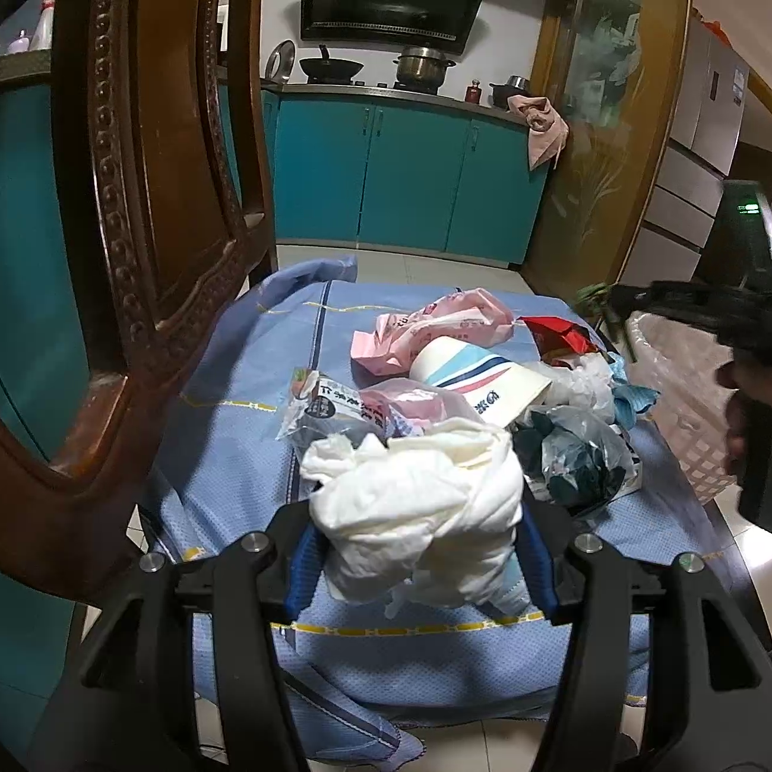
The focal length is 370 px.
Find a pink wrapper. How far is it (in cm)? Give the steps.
Pixel: (475, 317)
Opposite edges: (351, 356), (508, 309)
Size in the image = √((508 - 351)² + (356 - 309)²) = 164 px
Actual size ≈ 13.8 cm
Depth = focal length × actual size / size in the image = 370 × 13.8 / 164 = 31.1 cm
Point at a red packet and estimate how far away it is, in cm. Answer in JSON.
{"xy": [558, 336], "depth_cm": 28.8}
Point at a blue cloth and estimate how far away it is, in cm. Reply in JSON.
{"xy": [367, 671], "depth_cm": 13.7}
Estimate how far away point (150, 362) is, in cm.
14.8
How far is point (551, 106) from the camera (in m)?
1.34
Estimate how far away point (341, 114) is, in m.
1.22
